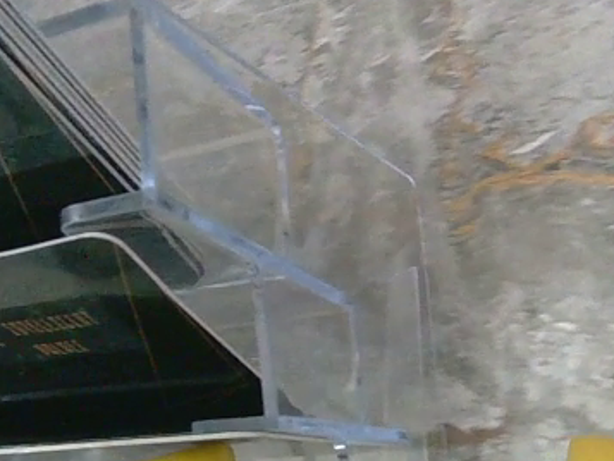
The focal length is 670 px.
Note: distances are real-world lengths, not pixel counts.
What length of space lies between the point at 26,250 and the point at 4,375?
0.035m

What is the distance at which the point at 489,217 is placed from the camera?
5.88 inches

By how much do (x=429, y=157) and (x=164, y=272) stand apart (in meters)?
0.089

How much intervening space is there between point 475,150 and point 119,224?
0.097 metres

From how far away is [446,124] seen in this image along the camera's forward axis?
15.7 cm

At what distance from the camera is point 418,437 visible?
149mm

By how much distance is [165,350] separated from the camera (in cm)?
9.8

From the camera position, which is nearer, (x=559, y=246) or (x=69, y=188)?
(x=69, y=188)

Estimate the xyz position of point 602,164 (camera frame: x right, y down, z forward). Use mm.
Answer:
(64, -15, 140)

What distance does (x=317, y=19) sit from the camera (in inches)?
6.98

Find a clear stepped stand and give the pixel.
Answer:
[274, 253]

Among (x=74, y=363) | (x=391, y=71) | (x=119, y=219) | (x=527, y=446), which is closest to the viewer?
(x=119, y=219)

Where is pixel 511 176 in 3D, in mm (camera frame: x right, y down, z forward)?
(47, -12, 148)

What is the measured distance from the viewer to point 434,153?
15.8 centimetres

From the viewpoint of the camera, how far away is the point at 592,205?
0.139 m

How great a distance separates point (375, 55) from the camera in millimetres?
168

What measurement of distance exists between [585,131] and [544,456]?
0.233 ft

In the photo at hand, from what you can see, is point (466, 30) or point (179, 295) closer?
point (179, 295)
